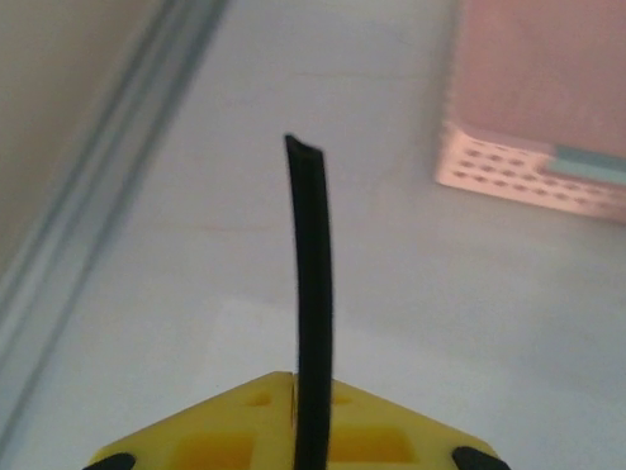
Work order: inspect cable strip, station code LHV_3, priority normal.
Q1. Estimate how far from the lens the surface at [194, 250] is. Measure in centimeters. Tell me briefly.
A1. Its depth is about 36.9 centimetres.

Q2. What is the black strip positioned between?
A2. the two yellow gripper fingers

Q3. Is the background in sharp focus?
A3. No, the background looks soft and blurry.

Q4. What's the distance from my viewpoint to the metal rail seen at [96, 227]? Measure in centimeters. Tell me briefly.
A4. About 38.1 centimetres.

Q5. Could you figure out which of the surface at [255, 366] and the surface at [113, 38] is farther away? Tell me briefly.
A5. It would be the surface at [113, 38].

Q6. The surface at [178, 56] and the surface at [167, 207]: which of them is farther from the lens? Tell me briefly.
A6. The surface at [178, 56] is further.

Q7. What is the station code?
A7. LHV_3

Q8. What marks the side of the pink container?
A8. rows of small holes

